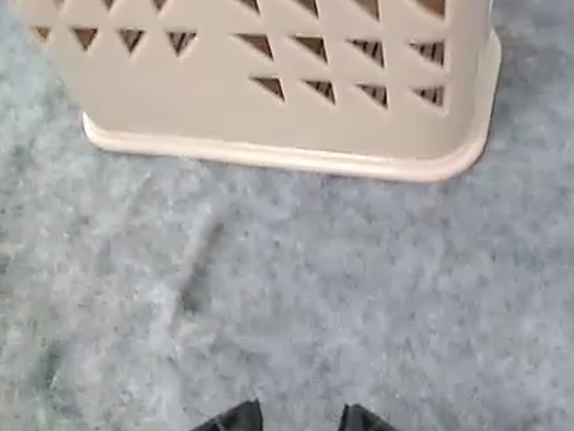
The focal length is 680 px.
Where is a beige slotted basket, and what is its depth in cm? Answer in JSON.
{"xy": [334, 61], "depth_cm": 18.4}
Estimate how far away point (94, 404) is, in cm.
19.7
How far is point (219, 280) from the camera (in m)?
0.209
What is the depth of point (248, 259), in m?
0.210
